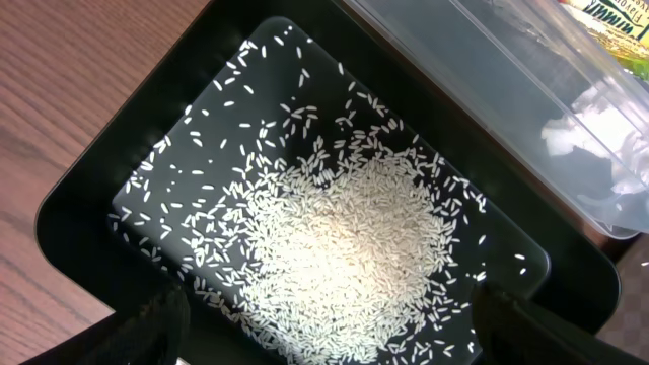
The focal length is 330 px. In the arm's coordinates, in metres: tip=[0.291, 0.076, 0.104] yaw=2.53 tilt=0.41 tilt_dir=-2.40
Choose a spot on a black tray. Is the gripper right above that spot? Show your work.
Black tray: pixel (84, 251)
Where the gripper would land: (308, 228)
Gap right in the picture ≈ -0.130 m
Gap up in the picture ≈ -0.013 m
Picture right, in the arm's axes = (cos(yaw), sin(yaw)) = (cos(2.53), sin(2.53)) = (-0.819, 0.574)
Picture up, in the arm's axes = (-sin(yaw), cos(yaw)) = (-0.574, -0.819)
Move = gap right · picture right + gap up · picture up = -0.130 · (-0.819, 0.574) + (-0.013) · (-0.574, -0.819) = (0.114, -0.064) m
Target = tip + move = (0.291, 0.076) + (0.114, -0.064) = (0.405, 0.012) m
Distance to move = √(0.114² + (-0.064)²) = 0.131 m
Lined up (within 0.02 m)? 0.131 ≥ 0.02, so no
